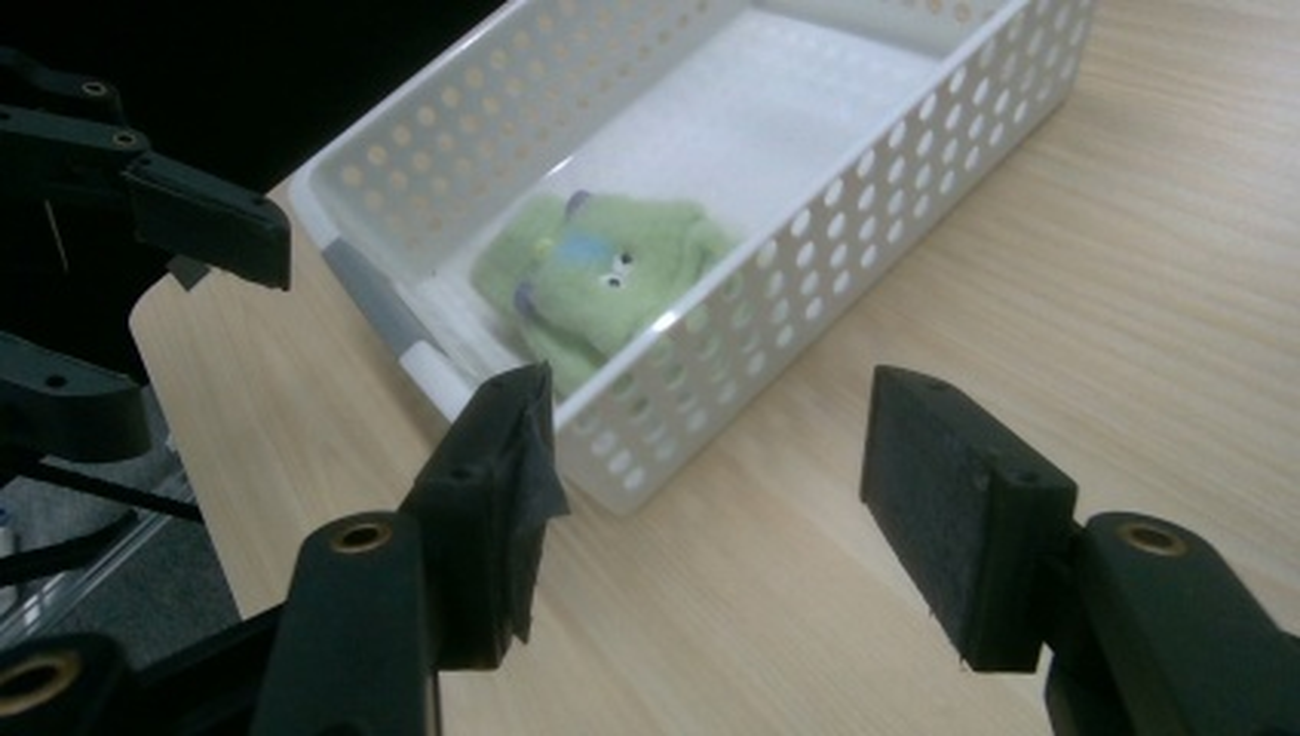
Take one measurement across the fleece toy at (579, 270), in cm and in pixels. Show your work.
Physical size ≈ 7.9 cm
Opposite edges: (516, 327), (661, 200)
Size in pixels = √((661 − 516)² + (327 − 200)²) = 193 px
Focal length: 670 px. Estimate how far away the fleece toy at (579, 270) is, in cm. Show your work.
Depth = focal length × physical size ÷ size in pixels = 670 × 7.9 ÷ 193 = 27.4 cm
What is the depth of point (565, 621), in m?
0.24
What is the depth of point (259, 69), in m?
0.76
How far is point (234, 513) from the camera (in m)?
0.32
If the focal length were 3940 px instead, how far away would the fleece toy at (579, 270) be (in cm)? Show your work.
Depth = focal length × physical size ÷ size in pixels = 3940 × 7.9 ÷ 193 = 161.3 cm
